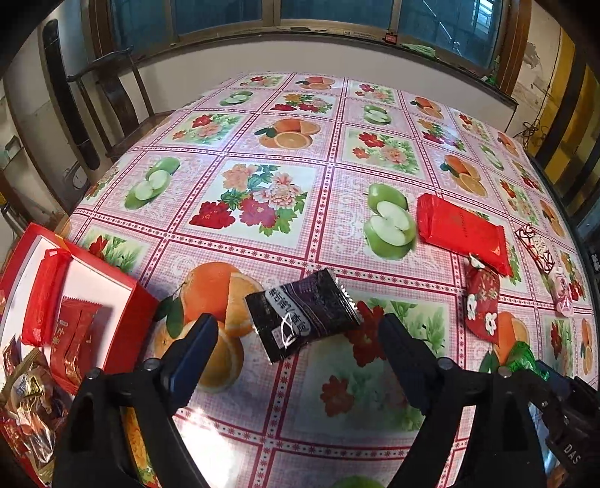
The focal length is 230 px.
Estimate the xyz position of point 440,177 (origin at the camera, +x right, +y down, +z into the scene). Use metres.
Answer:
(0.166, -0.088, 0.224)

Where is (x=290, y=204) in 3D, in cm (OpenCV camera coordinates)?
(-0.7, -3.9, 18.7)

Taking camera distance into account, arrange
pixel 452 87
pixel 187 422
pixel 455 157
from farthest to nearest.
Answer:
pixel 452 87 > pixel 455 157 > pixel 187 422

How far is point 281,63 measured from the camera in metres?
0.840

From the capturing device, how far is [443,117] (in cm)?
34.5

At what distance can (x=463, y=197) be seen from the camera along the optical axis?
0.209 m

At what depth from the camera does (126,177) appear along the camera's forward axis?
21.0 centimetres

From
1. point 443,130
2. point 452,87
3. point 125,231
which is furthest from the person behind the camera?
point 452,87

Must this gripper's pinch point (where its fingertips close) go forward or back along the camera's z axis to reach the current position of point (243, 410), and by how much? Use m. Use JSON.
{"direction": "back", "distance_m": 0.026}

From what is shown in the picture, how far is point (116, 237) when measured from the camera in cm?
16.5

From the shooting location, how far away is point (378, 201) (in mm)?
194

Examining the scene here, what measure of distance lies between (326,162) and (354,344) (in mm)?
172

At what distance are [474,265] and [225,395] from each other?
0.194m

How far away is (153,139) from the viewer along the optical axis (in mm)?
253

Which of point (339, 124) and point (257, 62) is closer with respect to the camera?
point (339, 124)

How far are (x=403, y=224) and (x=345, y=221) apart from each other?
0.051 m

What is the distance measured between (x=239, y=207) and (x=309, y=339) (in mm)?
118

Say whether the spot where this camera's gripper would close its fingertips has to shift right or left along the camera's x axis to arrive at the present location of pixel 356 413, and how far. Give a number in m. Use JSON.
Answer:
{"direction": "right", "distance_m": 0.033}

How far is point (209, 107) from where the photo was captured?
308 millimetres

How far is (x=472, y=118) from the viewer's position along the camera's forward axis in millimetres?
373

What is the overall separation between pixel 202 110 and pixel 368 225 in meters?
0.324

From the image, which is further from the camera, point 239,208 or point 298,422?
point 239,208

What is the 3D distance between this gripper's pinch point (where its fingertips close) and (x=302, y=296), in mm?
11

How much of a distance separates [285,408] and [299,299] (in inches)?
2.57

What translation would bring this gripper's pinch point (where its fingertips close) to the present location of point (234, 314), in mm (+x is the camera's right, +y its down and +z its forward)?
(-40, 3, 6)

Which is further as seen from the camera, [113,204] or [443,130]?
[443,130]

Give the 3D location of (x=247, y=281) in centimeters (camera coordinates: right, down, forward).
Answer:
(-3.4, 1.9, 14.9)
